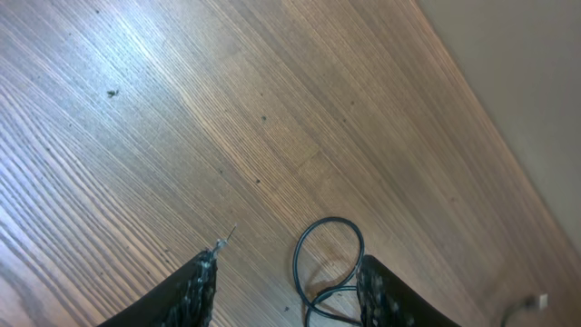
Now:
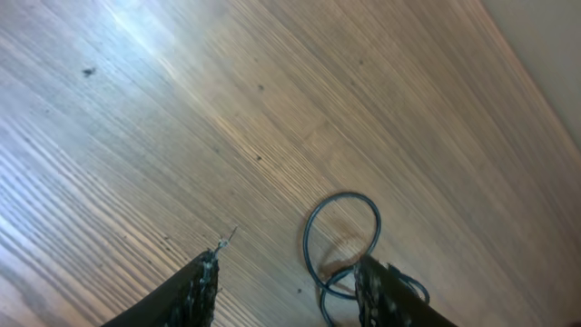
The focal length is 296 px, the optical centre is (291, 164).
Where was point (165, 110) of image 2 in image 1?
[177, 132]
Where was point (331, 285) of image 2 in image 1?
[317, 304]
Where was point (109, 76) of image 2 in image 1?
[130, 98]
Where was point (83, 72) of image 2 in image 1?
[108, 93]
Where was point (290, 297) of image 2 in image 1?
[278, 314]
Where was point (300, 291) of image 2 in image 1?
[287, 309]
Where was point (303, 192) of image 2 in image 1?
[295, 214]
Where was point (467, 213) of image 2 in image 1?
[441, 243]
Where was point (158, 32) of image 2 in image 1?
[178, 63]
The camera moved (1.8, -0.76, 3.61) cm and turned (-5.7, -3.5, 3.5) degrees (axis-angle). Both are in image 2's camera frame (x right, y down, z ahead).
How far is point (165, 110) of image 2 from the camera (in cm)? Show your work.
In image 1: (177, 132)
Lens distortion: small
With the camera's turn undone = (177, 132) rotated by (5.7, 3.5, -3.5) degrees = (193, 109)
Shift in x = 193 − 165 = 28 px
Pixels from centre = 193 − 291 = -98 px
Depth = (focal length × move right − pixels from centre × move ahead) / shift = (296 × 1.8 − (-98) × 3.61) / 28 = (532.8 − (-353.78)) / 28 = 886.58 / 28 = 31.7 cm
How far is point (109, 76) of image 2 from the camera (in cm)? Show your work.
In image 1: (130, 98)
Lens distortion: small
With the camera's turn undone = (130, 98) rotated by (5.7, 3.5, -3.5) degrees = (144, 78)
Shift in x = 144 − 109 = 35 px
Pixels from centre = 144 − 291 = -147 px
Depth = (focal length × move right − pixels from centre × move ahead) / shift = (296 × 1.8 − (-147) × 3.61) / 35 = (532.8 − (-530.67)) / 35 = 1063.47 / 35 = 30.4 cm
